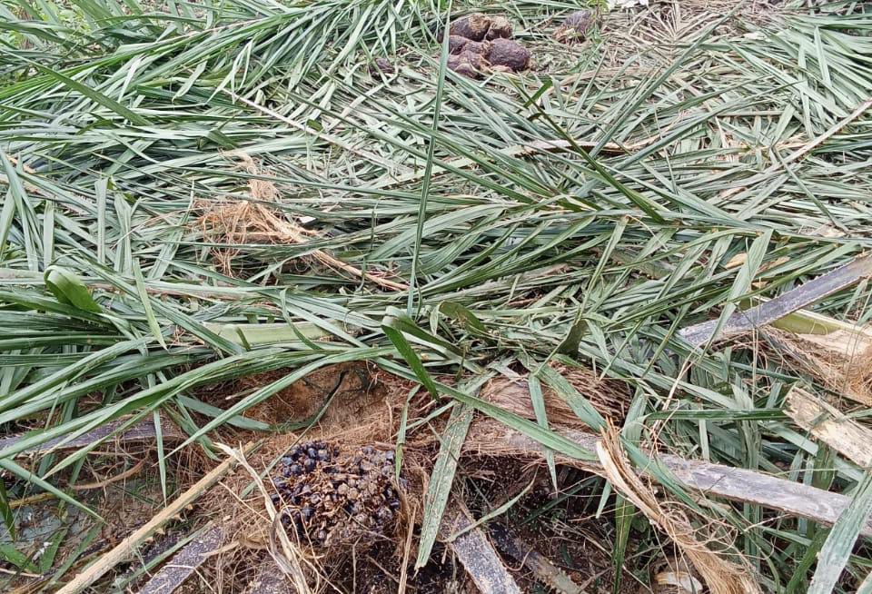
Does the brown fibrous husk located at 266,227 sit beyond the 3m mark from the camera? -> no
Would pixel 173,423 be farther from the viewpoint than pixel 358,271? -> no
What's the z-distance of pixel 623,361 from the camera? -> 1.71m
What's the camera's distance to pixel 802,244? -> 1.84m
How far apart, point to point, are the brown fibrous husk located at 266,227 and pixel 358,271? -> 0.29m
